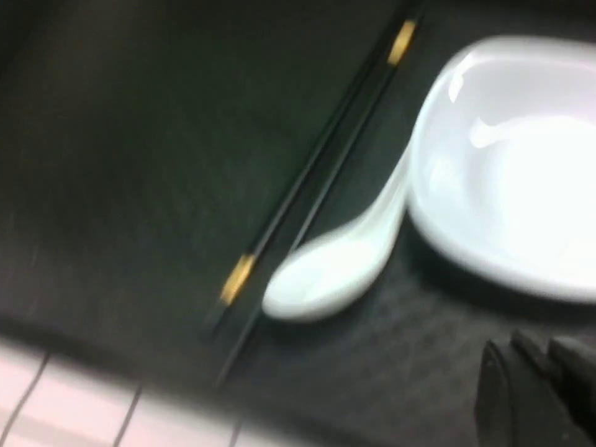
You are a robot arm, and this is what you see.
Which of the two, the point at (411,189) or the point at (546,36), is further from the camera?
Answer:
The point at (546,36).
Tell me how far into the scene the dish at (559,168) sits, measured from the camera. A rough figure will do.
Answer:
27 cm.
Work out how far the point at (205,339) is from the point at (12,374). A rough figure will do.
Answer:
9 cm.
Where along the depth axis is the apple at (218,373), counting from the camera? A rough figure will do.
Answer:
The camera can't see the apple from here.
